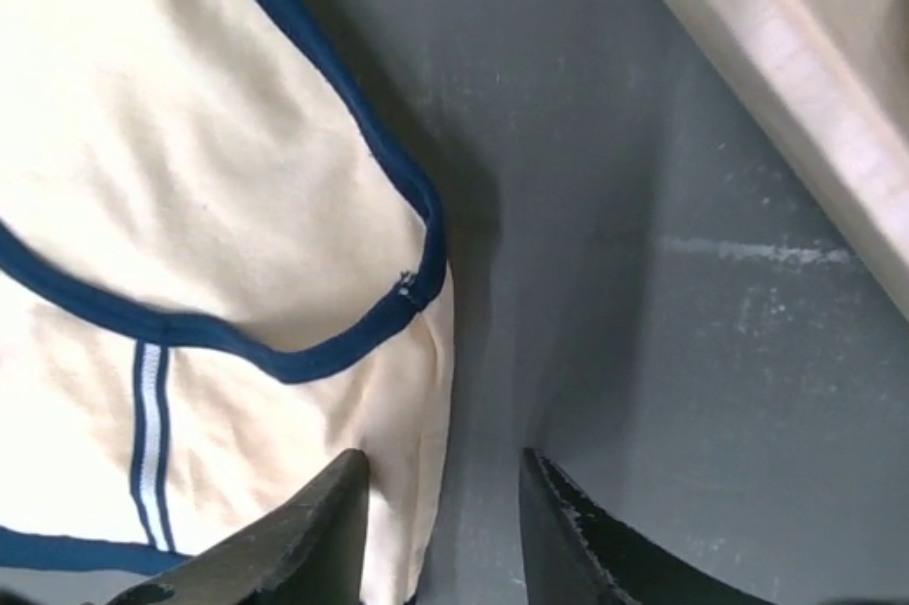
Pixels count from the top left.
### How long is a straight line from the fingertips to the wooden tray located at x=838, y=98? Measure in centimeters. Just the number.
10.3

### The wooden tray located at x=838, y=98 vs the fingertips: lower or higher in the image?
higher

